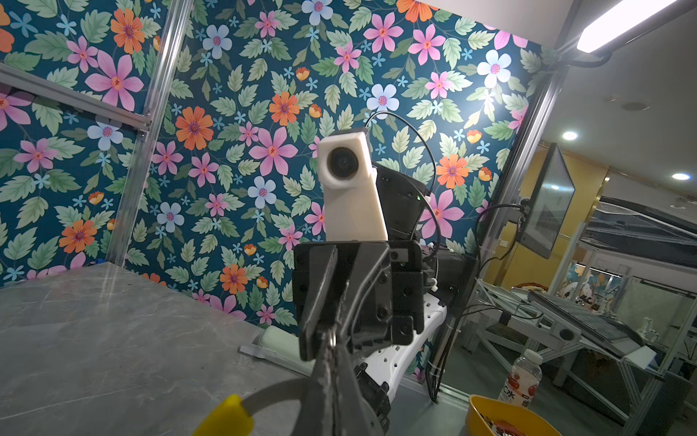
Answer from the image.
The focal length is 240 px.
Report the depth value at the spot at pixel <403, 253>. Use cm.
In this image, the depth of the spot at pixel <403, 253> is roughly 18.6 centimetres.
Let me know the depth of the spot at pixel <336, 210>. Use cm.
The estimated depth of the spot at pixel <336, 210> from the camera is 19.4 centimetres.
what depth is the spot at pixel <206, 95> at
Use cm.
Seen from the camera, the spot at pixel <206, 95> lies at a depth of 71.5 centimetres.
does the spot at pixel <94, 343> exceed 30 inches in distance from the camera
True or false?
false
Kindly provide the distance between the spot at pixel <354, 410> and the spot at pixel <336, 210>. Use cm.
The actual distance between the spot at pixel <354, 410> and the spot at pixel <336, 210> is close to 14.1 centimetres.
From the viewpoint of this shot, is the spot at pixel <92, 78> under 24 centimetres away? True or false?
false
